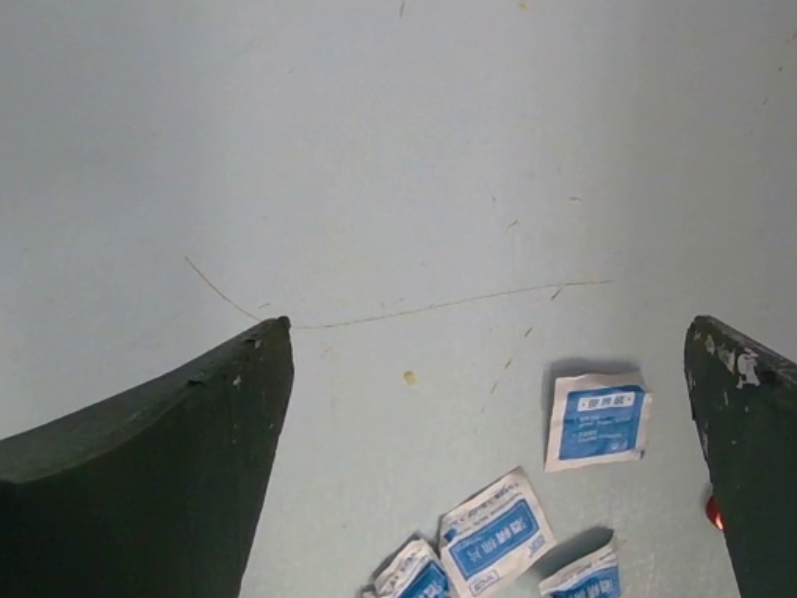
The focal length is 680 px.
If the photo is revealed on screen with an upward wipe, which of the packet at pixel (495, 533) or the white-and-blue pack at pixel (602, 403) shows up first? the packet
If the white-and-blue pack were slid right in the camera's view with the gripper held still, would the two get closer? no
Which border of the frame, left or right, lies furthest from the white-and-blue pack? left
